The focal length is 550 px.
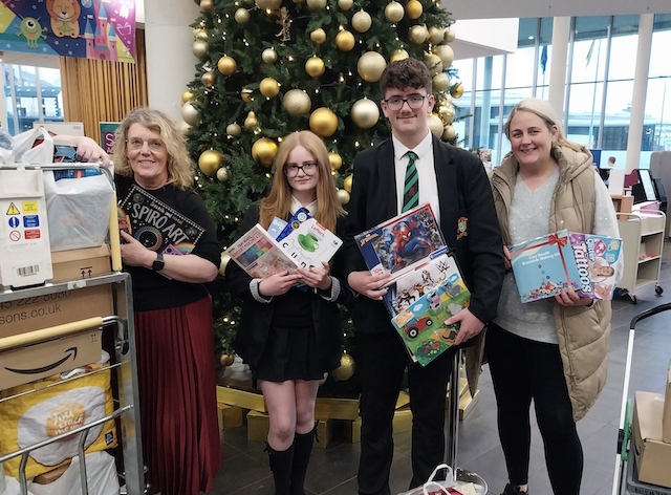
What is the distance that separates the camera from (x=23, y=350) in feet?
4.82

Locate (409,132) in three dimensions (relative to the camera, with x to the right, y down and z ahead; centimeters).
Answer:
(26, -40, 192)

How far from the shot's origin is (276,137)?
114 inches

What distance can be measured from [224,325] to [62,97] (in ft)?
20.4

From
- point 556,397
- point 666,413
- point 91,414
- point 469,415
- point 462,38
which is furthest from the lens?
point 462,38

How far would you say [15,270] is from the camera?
1.39 m

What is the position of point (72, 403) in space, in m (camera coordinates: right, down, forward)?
(-0.78, 0.46, 1.63)

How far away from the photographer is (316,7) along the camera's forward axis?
2.68m

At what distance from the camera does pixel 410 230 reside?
6.16 feet

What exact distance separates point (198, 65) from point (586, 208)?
2224 millimetres

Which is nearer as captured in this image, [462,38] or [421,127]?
[421,127]

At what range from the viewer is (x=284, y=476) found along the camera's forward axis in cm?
218

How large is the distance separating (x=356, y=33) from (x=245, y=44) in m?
0.62

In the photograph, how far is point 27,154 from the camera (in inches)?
57.9

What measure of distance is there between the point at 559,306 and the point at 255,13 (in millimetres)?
2175

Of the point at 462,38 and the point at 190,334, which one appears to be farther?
the point at 462,38

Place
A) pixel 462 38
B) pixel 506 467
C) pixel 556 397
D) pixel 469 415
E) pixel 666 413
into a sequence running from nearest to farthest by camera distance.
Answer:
pixel 666 413 < pixel 556 397 < pixel 506 467 < pixel 469 415 < pixel 462 38

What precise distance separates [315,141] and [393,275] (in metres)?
0.58

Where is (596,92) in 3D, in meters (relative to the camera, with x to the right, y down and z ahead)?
(6.84, -4.06, 14.32)

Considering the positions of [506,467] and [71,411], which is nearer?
[71,411]

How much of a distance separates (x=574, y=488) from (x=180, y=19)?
3133mm

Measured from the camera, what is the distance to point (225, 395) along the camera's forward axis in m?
3.26

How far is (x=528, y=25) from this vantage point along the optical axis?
1496 cm
